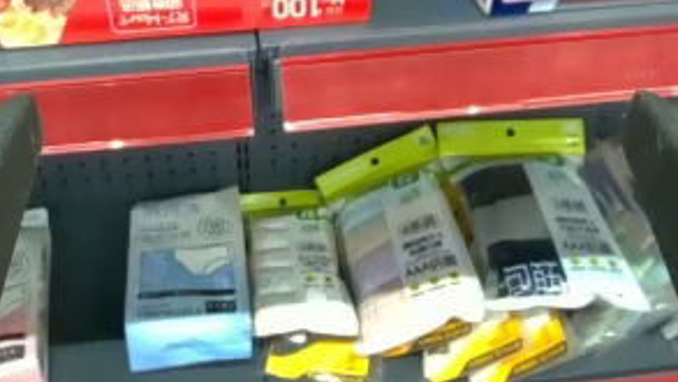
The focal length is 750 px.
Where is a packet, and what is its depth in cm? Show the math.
Pixel: (304, 304)
Edges: (251, 271), (336, 261)
Size in the image = √((336 − 251)² + (271 − 261)²) = 86 px
Physical size ≈ 9.1 cm
Depth = focal length × physical size / size in the image = 750 × 9.1 / 86 = 79.4 cm
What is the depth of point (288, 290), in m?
0.78
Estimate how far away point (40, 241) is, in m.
0.81
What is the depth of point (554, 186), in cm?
83.9
